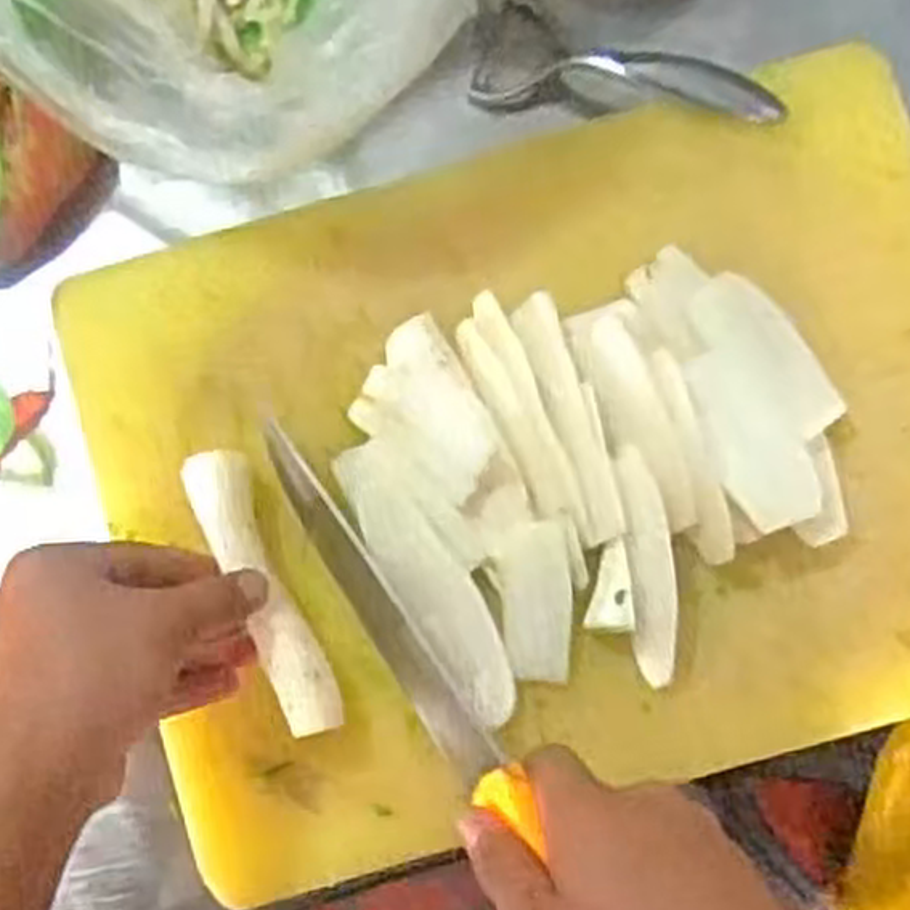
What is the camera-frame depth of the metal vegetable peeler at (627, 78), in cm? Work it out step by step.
Opposite edges: (469, 98), (785, 104)
True size across the view: about 14.9 cm
Apparent size = sqrt((785 - 469)^2 + (104 - 98)^2) = 316 px
Focal length: about 1260 px
Depth = focal length * true size / apparent size = 1260 * 14.9 / 316 = 59.4 cm
